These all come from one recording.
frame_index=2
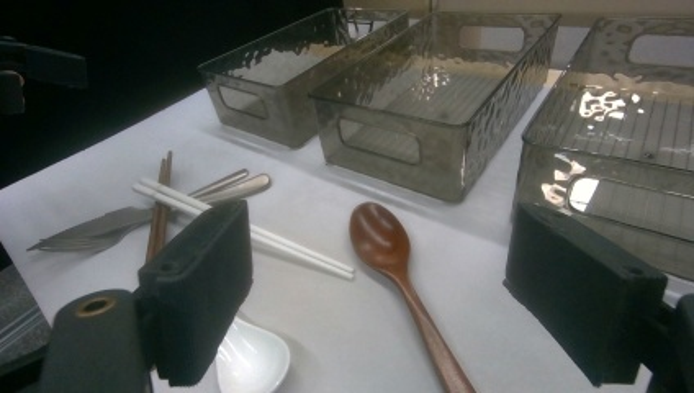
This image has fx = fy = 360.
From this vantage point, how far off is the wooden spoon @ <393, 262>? 24.7cm
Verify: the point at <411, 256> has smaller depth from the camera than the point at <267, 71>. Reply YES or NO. YES
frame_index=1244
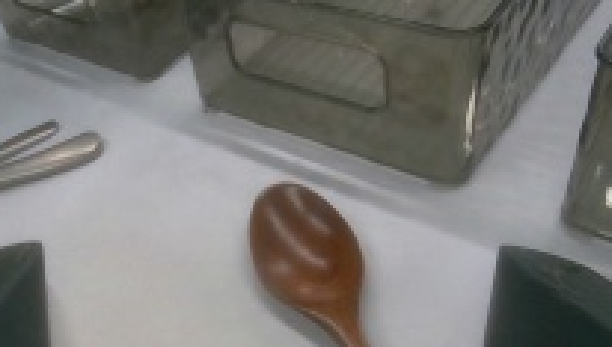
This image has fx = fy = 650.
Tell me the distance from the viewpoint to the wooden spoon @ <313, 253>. 24.8cm
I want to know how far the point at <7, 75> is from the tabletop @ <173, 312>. 24.1cm
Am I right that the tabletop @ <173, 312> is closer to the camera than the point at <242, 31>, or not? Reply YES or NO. YES
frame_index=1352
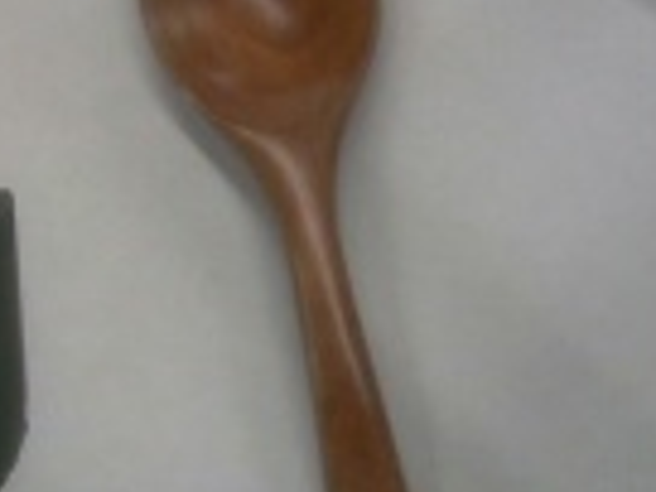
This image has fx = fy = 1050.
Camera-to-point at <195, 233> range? 17.8cm
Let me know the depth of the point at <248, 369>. 17.1cm
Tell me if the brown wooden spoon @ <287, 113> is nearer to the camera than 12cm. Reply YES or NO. NO
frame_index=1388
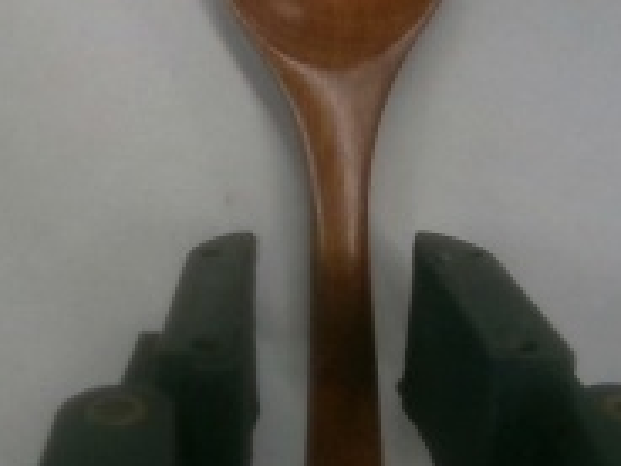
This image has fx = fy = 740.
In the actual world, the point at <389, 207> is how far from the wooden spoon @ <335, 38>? 3.7cm
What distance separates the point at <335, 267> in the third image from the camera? 16.5cm
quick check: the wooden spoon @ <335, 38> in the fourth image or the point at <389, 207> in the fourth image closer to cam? The wooden spoon @ <335, 38> in the fourth image
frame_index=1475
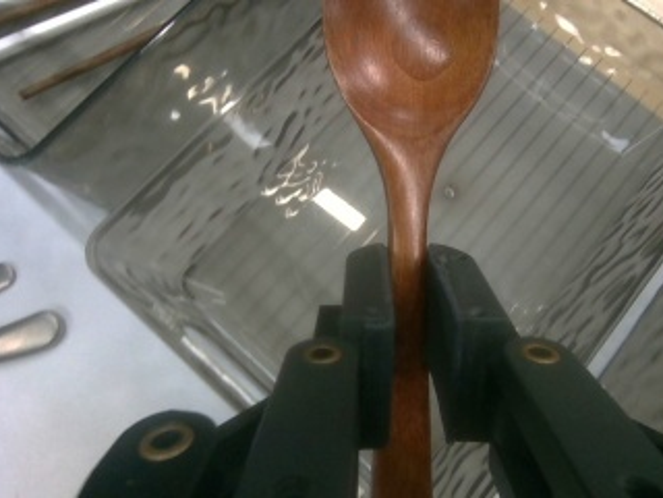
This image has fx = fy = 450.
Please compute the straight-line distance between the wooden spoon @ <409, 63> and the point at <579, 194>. 19.3cm
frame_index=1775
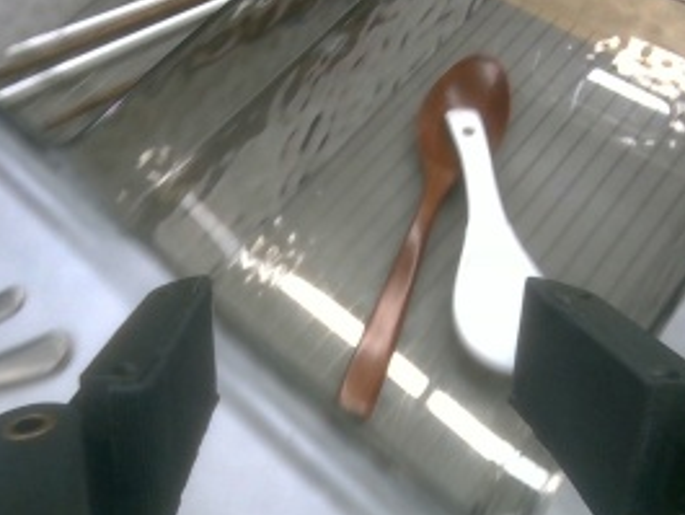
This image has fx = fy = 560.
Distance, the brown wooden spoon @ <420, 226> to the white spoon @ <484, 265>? 3.3cm
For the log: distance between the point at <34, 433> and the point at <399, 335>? 18.4cm
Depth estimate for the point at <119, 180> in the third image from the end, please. 11.9cm
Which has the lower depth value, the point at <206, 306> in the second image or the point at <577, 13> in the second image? The point at <206, 306> in the second image
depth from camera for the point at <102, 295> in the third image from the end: 12.0cm
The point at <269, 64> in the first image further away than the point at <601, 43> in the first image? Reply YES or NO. YES
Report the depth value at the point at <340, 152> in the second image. 31.9cm
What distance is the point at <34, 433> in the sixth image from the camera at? 6.3cm
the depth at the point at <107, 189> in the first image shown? 40.3cm
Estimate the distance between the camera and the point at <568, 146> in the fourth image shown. 12.2cm
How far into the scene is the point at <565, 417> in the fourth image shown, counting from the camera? 7.1cm
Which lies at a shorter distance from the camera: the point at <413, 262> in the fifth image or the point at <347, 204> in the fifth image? The point at <413, 262> in the fifth image
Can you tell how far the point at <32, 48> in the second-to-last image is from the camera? 26.0cm
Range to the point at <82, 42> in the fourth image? 11.8cm
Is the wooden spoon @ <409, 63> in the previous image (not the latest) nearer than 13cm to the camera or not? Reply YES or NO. YES
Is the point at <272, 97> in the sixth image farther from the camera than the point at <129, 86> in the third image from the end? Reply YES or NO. YES
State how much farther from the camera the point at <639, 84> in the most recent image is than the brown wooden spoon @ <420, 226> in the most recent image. 4.3cm
